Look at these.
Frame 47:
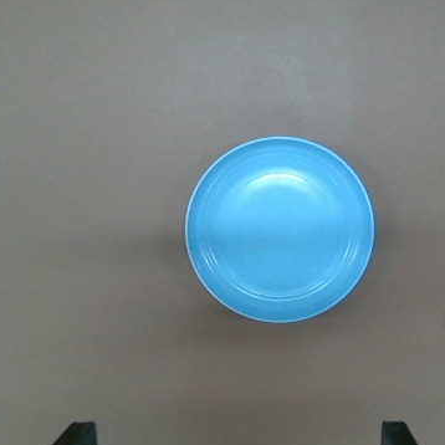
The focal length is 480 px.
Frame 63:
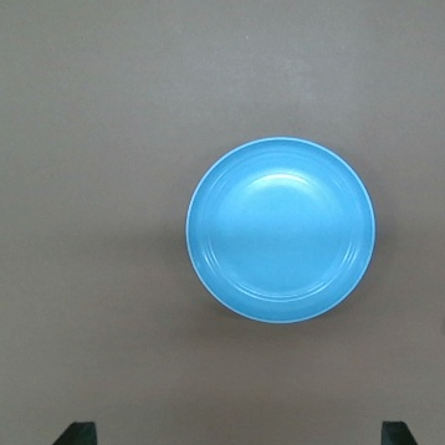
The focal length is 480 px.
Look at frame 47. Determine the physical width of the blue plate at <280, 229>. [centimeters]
20 cm
